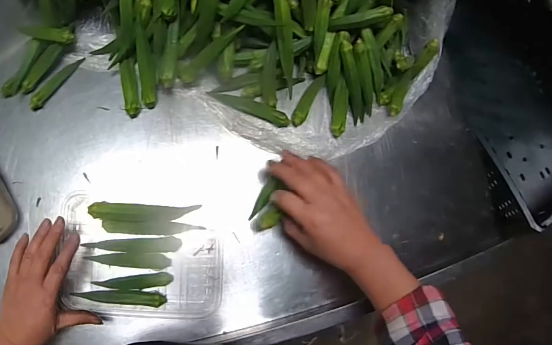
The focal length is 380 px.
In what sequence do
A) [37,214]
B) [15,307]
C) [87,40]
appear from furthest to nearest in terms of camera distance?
[87,40], [37,214], [15,307]

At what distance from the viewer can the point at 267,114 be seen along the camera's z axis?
499 millimetres

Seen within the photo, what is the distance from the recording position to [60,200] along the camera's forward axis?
0.42 m

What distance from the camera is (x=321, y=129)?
515 mm

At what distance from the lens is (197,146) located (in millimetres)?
475

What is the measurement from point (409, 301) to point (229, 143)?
287 millimetres

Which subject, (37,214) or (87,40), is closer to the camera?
(37,214)

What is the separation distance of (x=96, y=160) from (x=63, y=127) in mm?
67

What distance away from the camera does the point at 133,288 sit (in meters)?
0.42

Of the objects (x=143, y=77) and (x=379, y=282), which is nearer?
(x=379, y=282)

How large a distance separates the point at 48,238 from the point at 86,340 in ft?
0.48

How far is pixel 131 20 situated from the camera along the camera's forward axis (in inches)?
16.42

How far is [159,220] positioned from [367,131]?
1.014ft

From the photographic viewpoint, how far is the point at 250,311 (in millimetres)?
447

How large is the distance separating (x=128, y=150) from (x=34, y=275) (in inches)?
7.63

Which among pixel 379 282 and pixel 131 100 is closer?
pixel 379 282

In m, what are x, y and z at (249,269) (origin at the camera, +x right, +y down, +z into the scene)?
(-0.031, 0.119, 0.459)

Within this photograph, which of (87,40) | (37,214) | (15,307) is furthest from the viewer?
(87,40)

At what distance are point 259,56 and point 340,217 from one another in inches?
9.11

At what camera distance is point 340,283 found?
1.630ft

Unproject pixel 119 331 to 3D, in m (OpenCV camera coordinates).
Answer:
(-0.186, 0.192, 0.407)

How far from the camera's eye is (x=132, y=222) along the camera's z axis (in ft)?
1.38

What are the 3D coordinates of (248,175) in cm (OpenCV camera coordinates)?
(-3.4, 0.4, 48.5)
